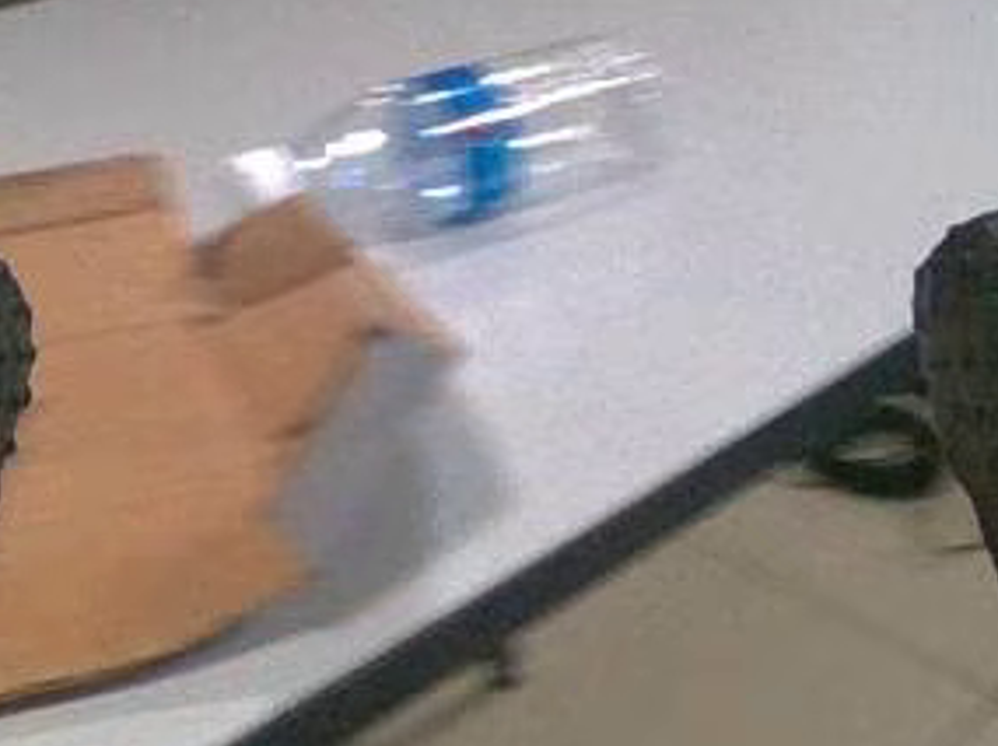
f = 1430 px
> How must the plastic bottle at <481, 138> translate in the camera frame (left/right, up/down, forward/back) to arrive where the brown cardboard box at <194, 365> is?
left by 0.089 m, then down by 0.069 m, then back by 0.065 m
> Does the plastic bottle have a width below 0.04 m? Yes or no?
no
